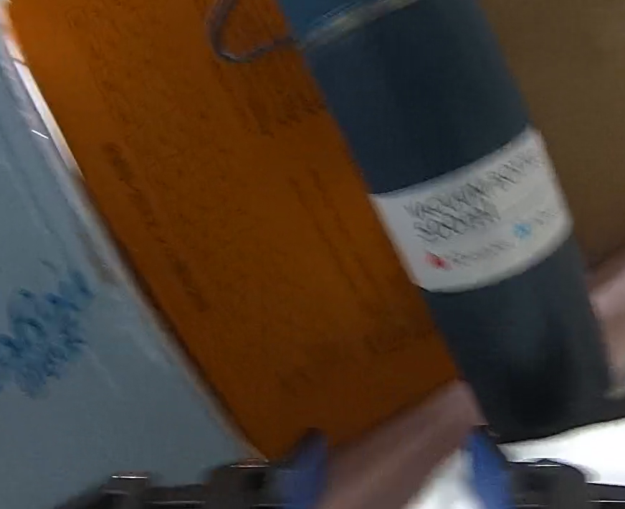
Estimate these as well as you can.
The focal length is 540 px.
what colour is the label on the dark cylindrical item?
The label is white.
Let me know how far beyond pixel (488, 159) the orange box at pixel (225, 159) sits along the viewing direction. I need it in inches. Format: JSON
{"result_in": 2.5}
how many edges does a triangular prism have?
A triangular prism has nine edges.
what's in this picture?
A blurry close-up of a dark bottle-shaped item with a white label in front of an orange-brown panel, with a pale blue-grey surface on the left and gripper parts along the bottom edge.
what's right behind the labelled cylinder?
An orange-brown panel with faint dark markings
